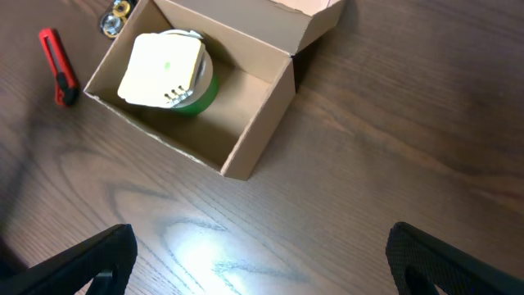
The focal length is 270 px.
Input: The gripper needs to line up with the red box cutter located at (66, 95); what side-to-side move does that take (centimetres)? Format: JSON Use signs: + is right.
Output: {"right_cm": -29.8}
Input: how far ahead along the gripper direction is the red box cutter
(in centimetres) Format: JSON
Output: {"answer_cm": 32.5}
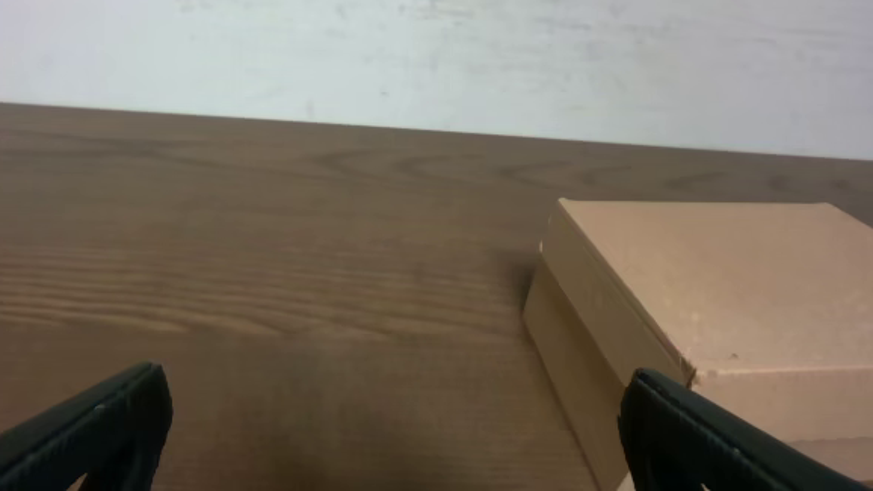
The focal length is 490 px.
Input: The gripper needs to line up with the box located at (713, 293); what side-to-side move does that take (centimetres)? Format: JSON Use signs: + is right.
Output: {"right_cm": 14.9}
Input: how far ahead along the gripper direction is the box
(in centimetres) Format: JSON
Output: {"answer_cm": 11.8}
